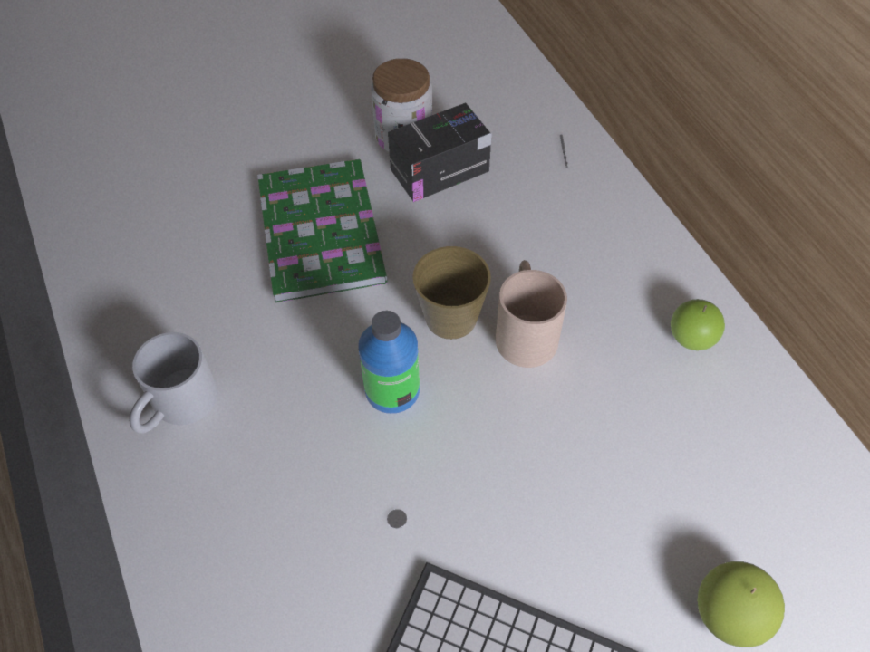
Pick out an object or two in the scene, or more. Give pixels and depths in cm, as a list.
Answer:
- mug (169, 370): 100.5 cm
- coin (397, 519): 91.3 cm

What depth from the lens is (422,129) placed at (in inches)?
44.87

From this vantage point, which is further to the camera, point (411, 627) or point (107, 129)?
point (107, 129)

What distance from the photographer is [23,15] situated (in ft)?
4.576

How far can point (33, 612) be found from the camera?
68.33 inches

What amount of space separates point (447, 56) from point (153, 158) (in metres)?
0.465

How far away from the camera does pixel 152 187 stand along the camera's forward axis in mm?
1183

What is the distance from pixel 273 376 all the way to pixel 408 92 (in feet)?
1.343

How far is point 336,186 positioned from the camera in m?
1.160

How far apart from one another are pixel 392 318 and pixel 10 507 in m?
1.362

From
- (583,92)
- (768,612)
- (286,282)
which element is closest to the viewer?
(768,612)

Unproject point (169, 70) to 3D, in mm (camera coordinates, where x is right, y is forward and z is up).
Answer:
(-404, 1318, 390)

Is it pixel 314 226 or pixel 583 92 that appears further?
pixel 583 92

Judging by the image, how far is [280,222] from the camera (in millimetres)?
1125

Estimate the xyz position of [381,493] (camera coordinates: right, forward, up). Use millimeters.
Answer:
(-57, 931, -181)

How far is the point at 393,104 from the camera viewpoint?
113.7 cm

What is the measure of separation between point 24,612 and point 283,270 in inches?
43.97

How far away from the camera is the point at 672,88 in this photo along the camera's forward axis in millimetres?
1502
